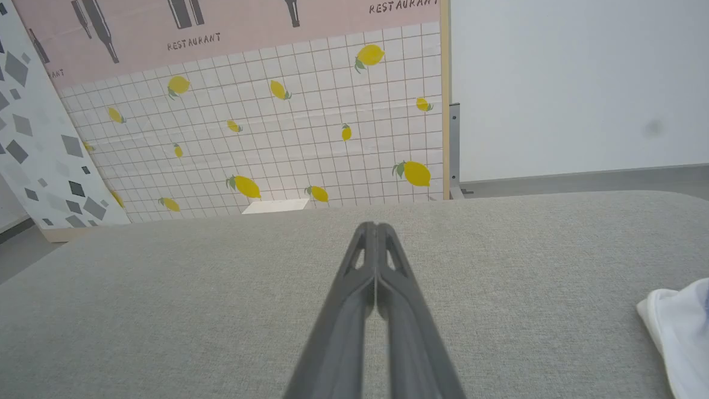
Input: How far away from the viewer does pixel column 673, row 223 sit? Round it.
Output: 0.31 metres
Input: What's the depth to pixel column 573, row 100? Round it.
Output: 0.86 metres
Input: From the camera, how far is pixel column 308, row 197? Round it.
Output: 0.98 metres
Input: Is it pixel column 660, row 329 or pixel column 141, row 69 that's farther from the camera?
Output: Pixel column 141, row 69
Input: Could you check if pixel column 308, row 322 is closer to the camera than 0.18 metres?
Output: No
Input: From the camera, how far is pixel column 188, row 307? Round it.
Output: 0.30 metres
